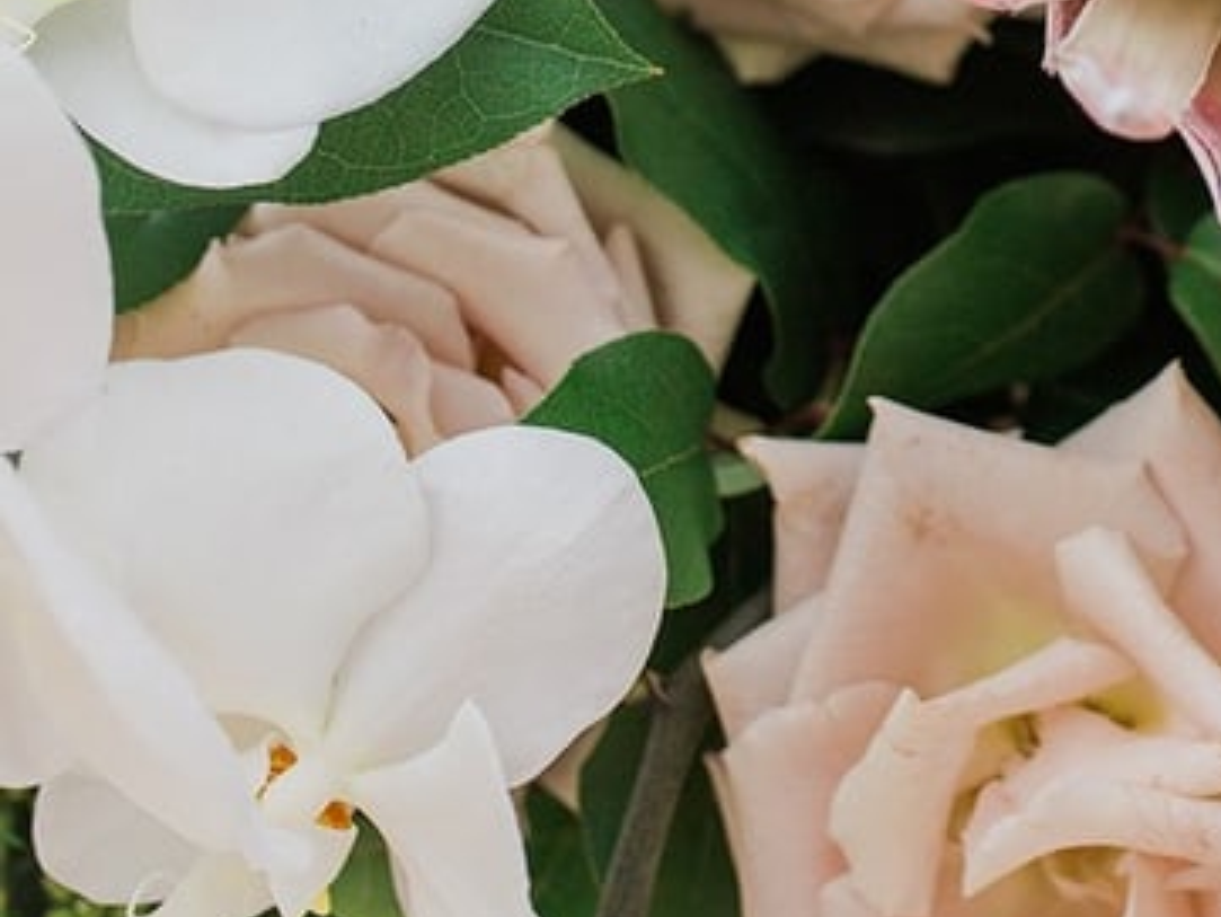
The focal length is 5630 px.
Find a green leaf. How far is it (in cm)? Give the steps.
Pixel: (400, 123)
Opposite edges: (116, 252), (610, 28)
Size in the image = √((610 − 116)² + (252 − 28)²) = 542 px
Actual size ≈ 5.9 cm
Depth = focal length × actual size / size in the image = 5630 × 5.9 / 542 = 61.3 cm
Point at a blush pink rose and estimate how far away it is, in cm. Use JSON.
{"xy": [1087, 793], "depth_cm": 63.4}
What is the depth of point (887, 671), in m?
0.650
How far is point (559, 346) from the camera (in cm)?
65.5
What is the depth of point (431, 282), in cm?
65.8
